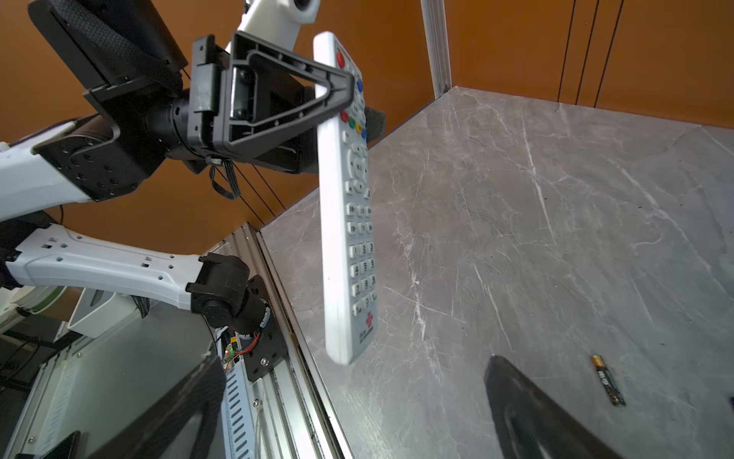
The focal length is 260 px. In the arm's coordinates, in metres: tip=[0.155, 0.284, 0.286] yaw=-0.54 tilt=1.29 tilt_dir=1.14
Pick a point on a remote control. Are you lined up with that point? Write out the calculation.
Remote control: at (345, 222)
Where the gripper would land, going straight down: (447, 458)
Error right in the image ≈ -0.006 m
Error up in the image ≈ 0.074 m
Image right, in the arm's axes = (cos(yaw), sin(yaw)) = (cos(-0.54), sin(-0.54)) = (0.858, -0.514)
Image up, in the arm's axes = (-sin(yaw), cos(yaw)) = (0.514, 0.858)
Move = error right × image right + error up × image up = -0.006 × (0.858, -0.514) + 0.074 × (0.514, 0.858) = (0.033, 0.067) m
Goal = tip + move = (0.155, 0.284) + (0.033, 0.067) = (0.188, 0.351) m
Distance to move = √(0.033² + 0.067²) = 0.075 m
Lined up (within 0.02 m)? 0.075 ≥ 0.02, so no
